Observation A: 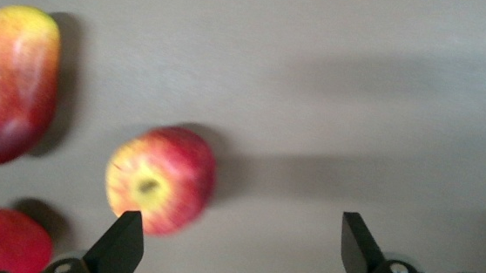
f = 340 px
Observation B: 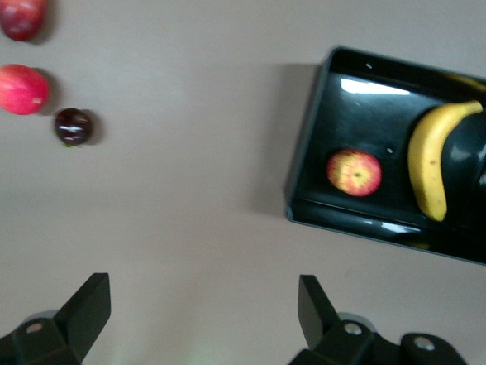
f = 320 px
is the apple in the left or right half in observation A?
Left.
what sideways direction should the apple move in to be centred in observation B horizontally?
Left.
